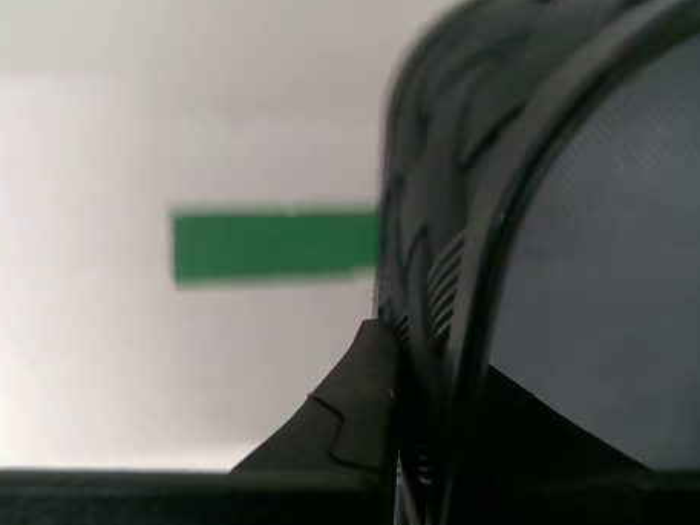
Give me the direct distance from the spot at pixel <66, 291> to the spot at pixel <327, 314>. I need it in inches. A rough figure will do. Digits only.
3

Which is closer to where the photo was taken from, the spot at pixel <68, 156> or the spot at pixel <327, 314>?
spot at pixel <68, 156>

Who's farther from the camera here, the spot at pixel <448, 484> or the spot at pixel <91, 314>?
spot at pixel <91, 314>

How far is the spot at pixel <68, 156> from the spot at pixel <372, 398> in inches? A rough figure will do. Digits only.
5

Of the two, the spot at pixel <293, 169> and the spot at pixel <372, 398>, which is closest to the camera?
spot at pixel <372, 398>

From where this photo was taken, how far away is the spot at pixel <66, 291> in inches? A rough figure will do. Digits only.
7

Estimate how far the spot at pixel <293, 169> lies from the spot at pixel <448, 484> in the physical scene. I need it in inches. A rough figure will do. Digits only.
5

